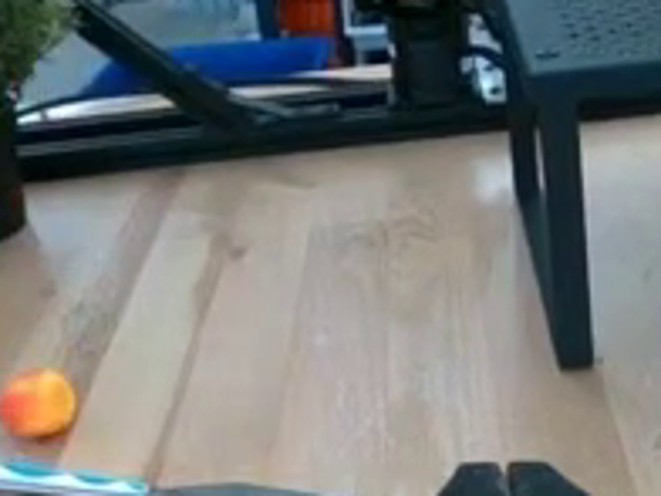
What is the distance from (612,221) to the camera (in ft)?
1.976

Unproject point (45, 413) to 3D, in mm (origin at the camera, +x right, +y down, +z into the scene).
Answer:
(-122, 72, 474)

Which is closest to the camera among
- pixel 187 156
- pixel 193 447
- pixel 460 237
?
pixel 193 447

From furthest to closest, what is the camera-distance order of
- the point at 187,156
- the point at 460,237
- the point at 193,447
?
the point at 187,156, the point at 460,237, the point at 193,447

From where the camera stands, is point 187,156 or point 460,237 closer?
point 460,237

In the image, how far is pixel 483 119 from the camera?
75.2 cm

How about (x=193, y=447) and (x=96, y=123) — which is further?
(x=96, y=123)

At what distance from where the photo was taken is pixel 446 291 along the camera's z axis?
1.824 ft

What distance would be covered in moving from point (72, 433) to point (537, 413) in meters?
0.204

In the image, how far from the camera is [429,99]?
76.2 cm

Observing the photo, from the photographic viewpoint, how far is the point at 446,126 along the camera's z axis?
75.5 centimetres

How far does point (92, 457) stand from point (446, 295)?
0.636ft

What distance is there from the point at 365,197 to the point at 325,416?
0.240m

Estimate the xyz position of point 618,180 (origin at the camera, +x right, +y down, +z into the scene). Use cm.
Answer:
(17.4, -4.0, 65.0)

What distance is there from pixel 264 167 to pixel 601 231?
10.15 inches

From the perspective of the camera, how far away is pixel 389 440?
44.4 cm

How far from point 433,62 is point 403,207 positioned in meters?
0.139

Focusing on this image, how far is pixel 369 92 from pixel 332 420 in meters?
0.382

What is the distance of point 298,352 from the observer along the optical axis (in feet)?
1.707

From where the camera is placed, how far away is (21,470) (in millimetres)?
449

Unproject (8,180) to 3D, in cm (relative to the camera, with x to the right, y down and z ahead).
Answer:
(-19.6, -4.0, 68.4)

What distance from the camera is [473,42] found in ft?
2.547
